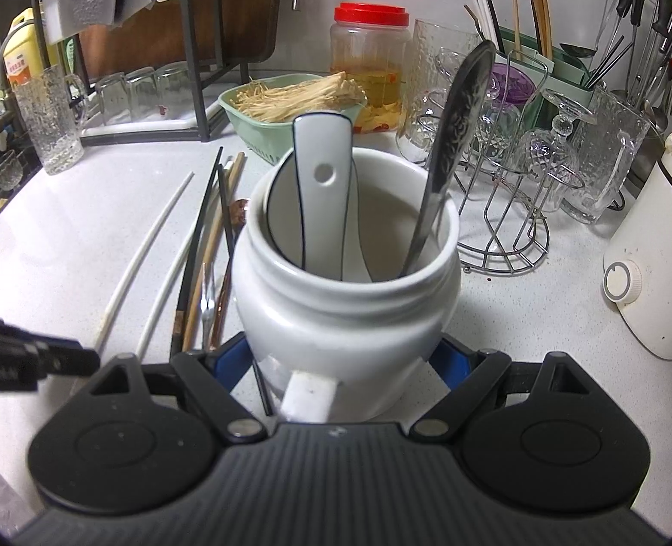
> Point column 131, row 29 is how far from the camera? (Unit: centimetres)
about 29.8 centimeters
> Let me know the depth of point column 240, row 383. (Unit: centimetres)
about 17.7 centimeters
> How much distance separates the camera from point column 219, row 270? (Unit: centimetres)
about 22.8 centimeters
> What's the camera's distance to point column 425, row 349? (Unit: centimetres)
about 8.8 centimeters
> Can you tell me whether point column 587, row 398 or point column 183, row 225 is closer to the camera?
point column 587, row 398
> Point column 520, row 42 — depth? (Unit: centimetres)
about 26.9 centimeters
